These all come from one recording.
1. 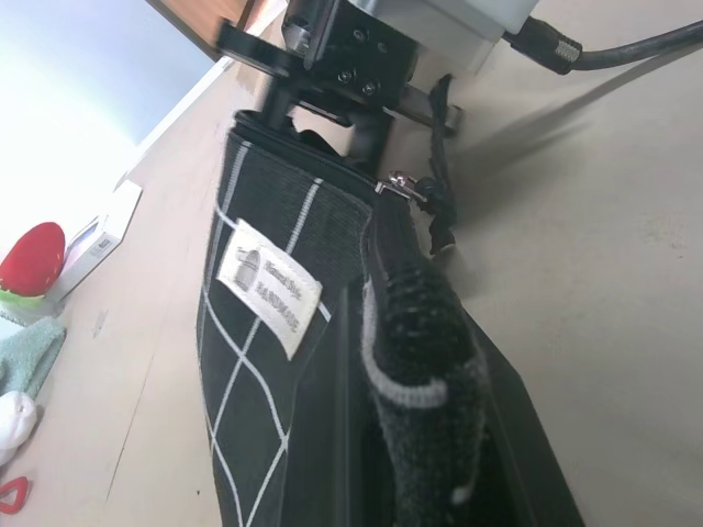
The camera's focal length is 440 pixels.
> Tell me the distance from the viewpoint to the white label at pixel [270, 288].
The white label at pixel [270, 288] sits about 14.0 cm away.
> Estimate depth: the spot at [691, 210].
Looks like 10.6 cm.
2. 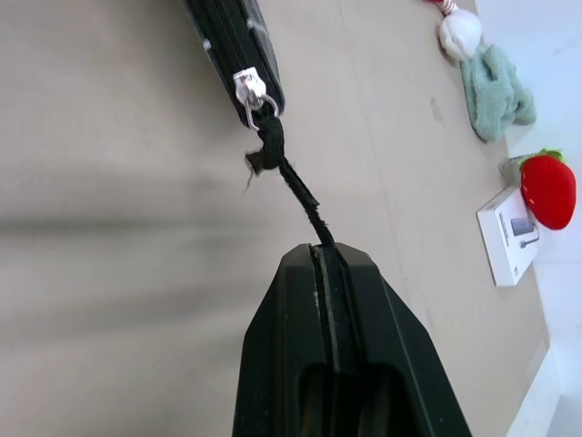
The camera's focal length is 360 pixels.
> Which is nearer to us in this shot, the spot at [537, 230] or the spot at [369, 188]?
The spot at [369, 188] is closer to the camera.
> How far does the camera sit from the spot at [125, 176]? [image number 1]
75.6 cm from the camera.
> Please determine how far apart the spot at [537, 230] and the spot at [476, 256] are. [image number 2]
About 18.1 cm apart.
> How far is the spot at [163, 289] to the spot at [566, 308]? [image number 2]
About 67.5 cm.
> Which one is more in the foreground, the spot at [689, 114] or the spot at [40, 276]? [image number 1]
The spot at [689, 114].
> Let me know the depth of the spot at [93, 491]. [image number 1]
That's 25.2 cm.
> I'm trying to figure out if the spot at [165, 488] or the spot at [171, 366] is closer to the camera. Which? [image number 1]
The spot at [165, 488] is closer.
